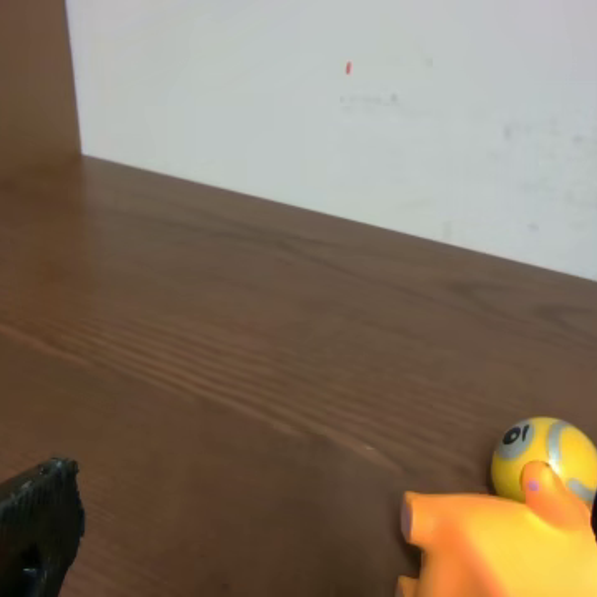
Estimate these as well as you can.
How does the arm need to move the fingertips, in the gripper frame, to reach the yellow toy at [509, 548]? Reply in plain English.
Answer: 7.1 cm to the right, 11.0 cm down and 7.7 cm forward, gripper frame.
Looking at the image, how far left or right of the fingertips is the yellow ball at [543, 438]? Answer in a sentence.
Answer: It's 11.2 cm to the right.
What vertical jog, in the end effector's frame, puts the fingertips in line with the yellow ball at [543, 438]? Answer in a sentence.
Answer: For the arm to point straight at the yellow ball at [543, 438], its up/down shift in gripper coordinates is 11.7 cm down.
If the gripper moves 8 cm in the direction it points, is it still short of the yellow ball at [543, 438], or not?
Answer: yes
